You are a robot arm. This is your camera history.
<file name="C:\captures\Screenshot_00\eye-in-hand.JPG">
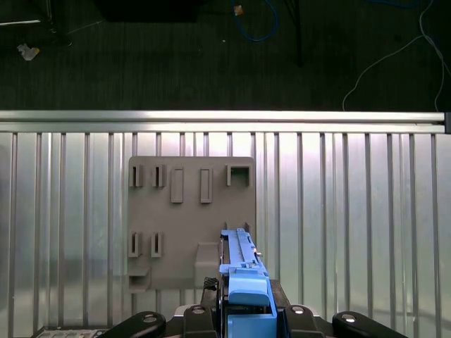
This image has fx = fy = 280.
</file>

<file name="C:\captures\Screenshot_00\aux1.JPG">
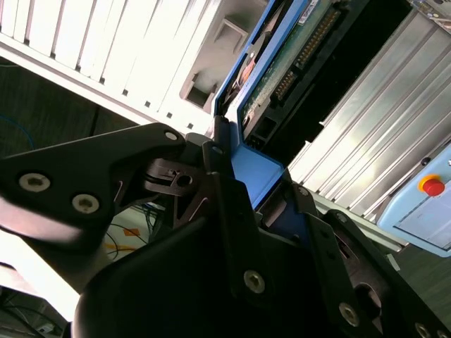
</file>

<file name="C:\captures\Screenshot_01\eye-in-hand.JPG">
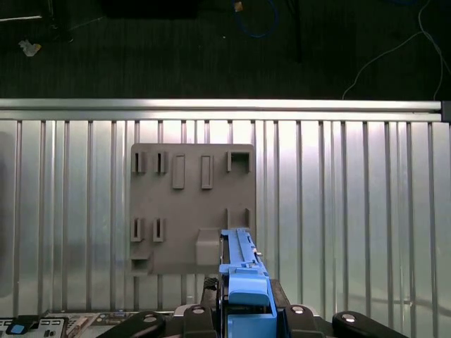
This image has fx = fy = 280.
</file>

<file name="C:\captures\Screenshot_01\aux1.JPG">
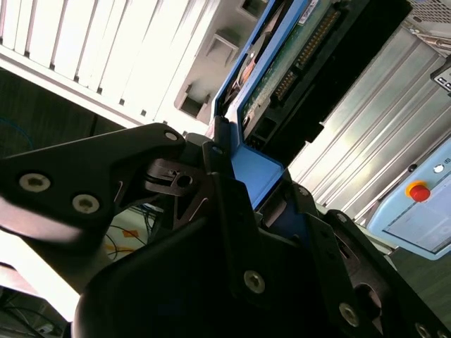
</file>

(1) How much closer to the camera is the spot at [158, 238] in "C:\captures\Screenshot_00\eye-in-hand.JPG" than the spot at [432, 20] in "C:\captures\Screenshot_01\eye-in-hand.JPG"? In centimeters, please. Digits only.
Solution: 92.9
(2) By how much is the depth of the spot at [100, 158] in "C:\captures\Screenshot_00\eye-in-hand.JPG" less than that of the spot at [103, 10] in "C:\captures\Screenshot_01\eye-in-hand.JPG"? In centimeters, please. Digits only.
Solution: 82.2
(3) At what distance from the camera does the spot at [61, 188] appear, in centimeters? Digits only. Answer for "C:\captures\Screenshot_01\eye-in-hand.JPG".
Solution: 46.6
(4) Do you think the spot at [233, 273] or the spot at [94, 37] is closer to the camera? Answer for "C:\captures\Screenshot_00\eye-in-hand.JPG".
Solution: spot at [233, 273]
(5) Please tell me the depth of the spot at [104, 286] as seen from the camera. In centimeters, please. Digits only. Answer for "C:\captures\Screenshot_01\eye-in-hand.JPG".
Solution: 46.4
